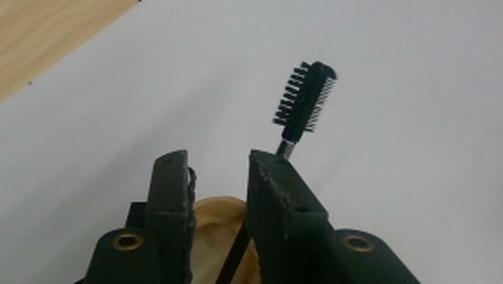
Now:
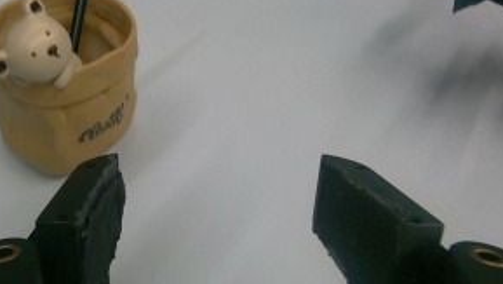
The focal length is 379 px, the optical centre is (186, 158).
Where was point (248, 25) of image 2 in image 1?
[371, 122]
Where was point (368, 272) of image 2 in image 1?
on the gripper
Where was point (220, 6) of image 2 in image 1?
[336, 92]
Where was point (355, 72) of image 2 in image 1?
[501, 192]
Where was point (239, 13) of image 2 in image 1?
[359, 103]
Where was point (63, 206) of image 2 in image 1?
on the gripper
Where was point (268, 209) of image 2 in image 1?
out of view
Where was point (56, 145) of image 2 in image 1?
out of view
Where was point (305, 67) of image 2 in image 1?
[442, 188]
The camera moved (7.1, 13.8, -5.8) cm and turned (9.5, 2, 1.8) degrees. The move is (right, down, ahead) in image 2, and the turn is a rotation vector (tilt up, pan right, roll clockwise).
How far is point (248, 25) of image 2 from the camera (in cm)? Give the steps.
Match in image 1: (371, 122)
Lens distortion: small
Corrected for the turn = (371, 122) rotated by (-9.5, -2, -1.8) degrees = (354, 180)
Parallax in y = 180 − 25 = 155 px
Pixels from centre = 180 − 158 = 22 px
Depth = (focal length × move down − pixels from centre × move ahead) / parallax = (379 × 13.8 − 22 × (-5.8)) / 155 = (5230.2 − (-127.6)) / 155 = 5357.8 / 155 = 34.6 cm
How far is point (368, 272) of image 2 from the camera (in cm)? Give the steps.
Match in image 1: it moves with the camera, so can't triangulate
Estimated depth ≈ 7.8 cm
